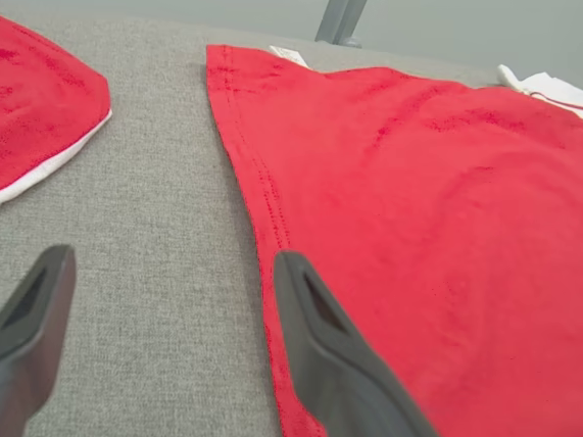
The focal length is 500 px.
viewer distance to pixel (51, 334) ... 7.8 centimetres
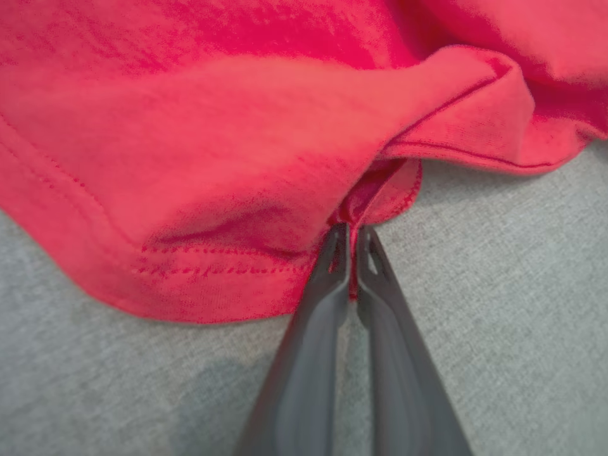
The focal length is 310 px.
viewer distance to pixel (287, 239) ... 8.2 centimetres
